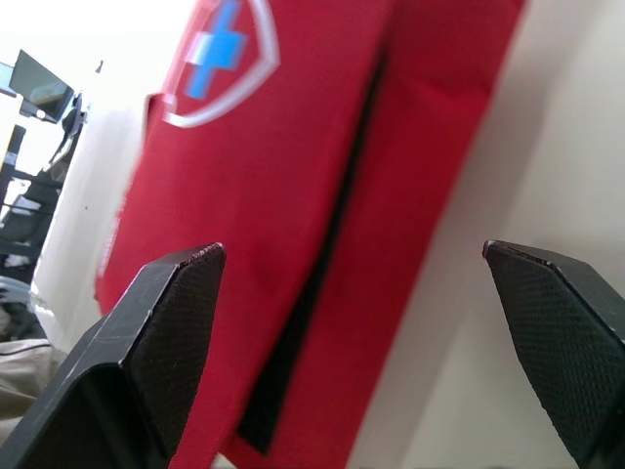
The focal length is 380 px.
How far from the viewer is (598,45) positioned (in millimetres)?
103

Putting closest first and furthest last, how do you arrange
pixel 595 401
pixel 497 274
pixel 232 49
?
pixel 595 401 → pixel 497 274 → pixel 232 49

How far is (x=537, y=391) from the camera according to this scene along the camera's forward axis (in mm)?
78

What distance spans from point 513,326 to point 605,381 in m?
0.026

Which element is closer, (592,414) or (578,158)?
(592,414)

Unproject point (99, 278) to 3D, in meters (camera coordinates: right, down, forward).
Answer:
(-0.093, 0.020, 0.162)

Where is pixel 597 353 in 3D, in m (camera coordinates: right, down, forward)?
(0.046, 0.020, 0.061)

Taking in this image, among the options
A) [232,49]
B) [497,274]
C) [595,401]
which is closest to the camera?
[595,401]

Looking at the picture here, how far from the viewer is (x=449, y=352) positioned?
10.5 centimetres

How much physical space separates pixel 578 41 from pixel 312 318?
107mm

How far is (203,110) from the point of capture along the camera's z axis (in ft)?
0.457

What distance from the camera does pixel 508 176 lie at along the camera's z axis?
11.0cm

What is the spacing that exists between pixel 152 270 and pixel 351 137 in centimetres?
5.7

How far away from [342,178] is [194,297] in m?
0.049

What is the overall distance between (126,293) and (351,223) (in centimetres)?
5.9

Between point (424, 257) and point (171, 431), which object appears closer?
point (171, 431)

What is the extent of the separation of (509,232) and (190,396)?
3.60 inches

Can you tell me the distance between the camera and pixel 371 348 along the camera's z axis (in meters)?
0.102

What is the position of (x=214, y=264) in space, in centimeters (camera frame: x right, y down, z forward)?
(-2.4, 0.8, 9.1)

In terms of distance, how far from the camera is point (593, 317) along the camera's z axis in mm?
62

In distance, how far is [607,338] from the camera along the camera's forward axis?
60 millimetres

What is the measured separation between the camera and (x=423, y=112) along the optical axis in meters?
0.100

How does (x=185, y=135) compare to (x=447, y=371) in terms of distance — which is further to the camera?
(x=185, y=135)
